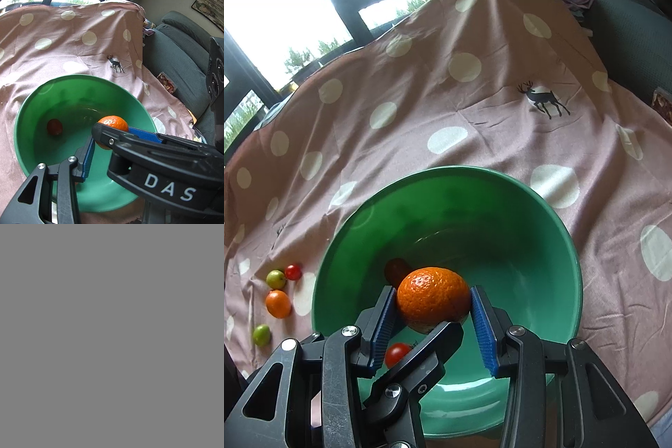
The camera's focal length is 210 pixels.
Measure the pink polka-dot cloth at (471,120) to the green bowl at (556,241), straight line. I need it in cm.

27.7 cm

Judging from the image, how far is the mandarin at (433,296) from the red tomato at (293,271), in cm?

29.3 cm

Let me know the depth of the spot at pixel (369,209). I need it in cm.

19.3 cm

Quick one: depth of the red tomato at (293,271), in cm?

26.6 cm

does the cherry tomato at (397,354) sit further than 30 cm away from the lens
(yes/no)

no

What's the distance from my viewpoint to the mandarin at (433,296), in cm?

9.9 cm

